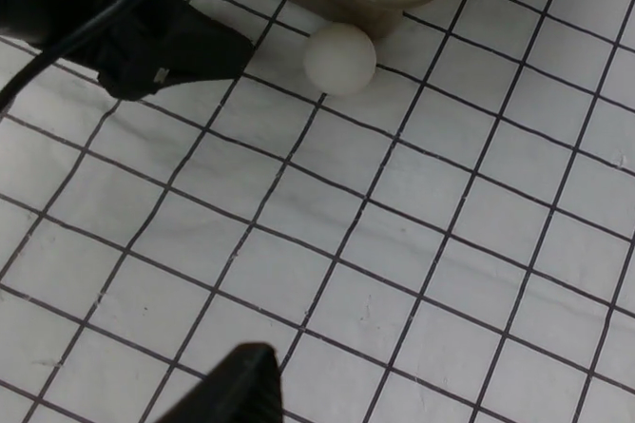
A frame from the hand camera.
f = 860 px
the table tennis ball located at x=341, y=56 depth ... 49 centimeters.
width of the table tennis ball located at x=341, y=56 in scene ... 4 centimeters.
